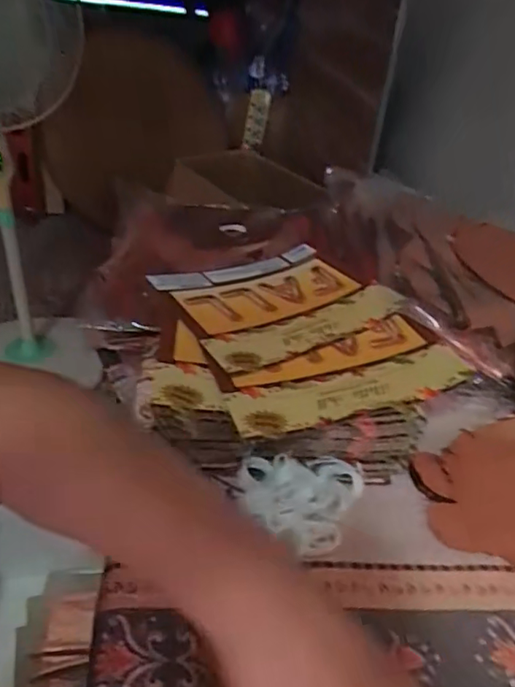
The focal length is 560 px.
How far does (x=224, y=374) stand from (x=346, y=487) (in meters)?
0.125

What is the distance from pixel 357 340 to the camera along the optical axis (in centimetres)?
47.1

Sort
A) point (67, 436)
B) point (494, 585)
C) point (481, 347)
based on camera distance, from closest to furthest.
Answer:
point (67, 436), point (494, 585), point (481, 347)

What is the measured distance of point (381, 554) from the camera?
381 mm

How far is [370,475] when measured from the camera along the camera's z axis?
431mm

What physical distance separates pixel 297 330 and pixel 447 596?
236 millimetres

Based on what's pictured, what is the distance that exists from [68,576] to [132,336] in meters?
0.698

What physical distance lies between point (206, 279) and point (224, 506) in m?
0.288

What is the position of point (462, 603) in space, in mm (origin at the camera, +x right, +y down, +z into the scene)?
(137, 174, 358)

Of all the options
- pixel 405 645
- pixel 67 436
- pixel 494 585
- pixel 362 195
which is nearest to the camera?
pixel 67 436

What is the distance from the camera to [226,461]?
41.3 cm

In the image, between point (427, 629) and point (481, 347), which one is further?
point (481, 347)

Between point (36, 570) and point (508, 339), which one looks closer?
point (508, 339)

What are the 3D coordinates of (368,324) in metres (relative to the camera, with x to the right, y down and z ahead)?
(0.098, -0.017, 0.485)

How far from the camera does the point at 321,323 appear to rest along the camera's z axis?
488mm

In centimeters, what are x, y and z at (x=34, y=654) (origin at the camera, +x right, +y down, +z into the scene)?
(-38.0, 53.1, 93.8)

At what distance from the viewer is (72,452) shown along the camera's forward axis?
0.981 feet

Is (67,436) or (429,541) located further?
(429,541)

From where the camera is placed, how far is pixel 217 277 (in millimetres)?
545

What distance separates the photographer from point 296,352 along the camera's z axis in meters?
0.457

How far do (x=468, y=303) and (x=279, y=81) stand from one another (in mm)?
1751

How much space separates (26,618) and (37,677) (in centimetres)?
10.9

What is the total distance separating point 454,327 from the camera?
0.485 m
